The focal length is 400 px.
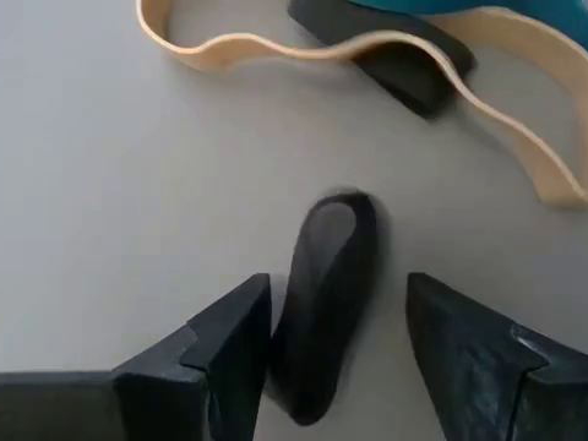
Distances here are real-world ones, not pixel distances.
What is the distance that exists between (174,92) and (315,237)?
7.0cm

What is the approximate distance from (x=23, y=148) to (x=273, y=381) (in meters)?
0.113

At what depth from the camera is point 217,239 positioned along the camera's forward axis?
11.7 cm

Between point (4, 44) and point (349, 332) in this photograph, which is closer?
point (349, 332)

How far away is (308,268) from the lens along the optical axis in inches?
3.95

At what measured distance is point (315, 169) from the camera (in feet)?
0.386

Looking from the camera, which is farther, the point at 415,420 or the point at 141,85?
the point at 141,85

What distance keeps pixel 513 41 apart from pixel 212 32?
0.094 meters

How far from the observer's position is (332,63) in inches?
4.90

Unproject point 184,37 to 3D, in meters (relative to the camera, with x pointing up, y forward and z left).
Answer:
(0.062, 0.135, 0.037)

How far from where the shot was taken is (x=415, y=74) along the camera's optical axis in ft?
0.364

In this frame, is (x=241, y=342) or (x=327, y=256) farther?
(x=327, y=256)

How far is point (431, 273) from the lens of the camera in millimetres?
106

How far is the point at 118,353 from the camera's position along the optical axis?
0.114 meters

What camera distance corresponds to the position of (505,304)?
0.333 feet

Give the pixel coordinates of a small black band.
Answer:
[325, 298]

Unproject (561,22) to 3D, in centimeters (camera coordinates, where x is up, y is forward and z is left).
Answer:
(5.4, 10.6, -7.3)

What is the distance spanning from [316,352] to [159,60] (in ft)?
0.351
